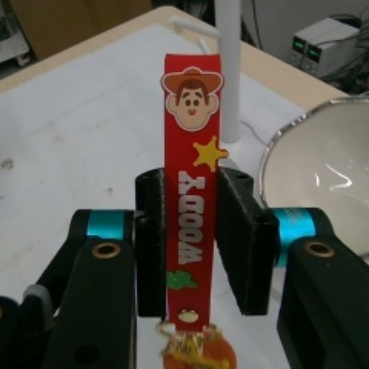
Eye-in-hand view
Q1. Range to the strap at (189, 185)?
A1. 4.1 inches.

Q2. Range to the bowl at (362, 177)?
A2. 11.2 inches.

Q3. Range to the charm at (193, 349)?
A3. 5.3 inches.

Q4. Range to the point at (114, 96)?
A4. 18.7 inches.

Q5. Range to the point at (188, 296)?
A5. 4.9 inches.

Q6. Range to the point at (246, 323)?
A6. 10.4 inches.

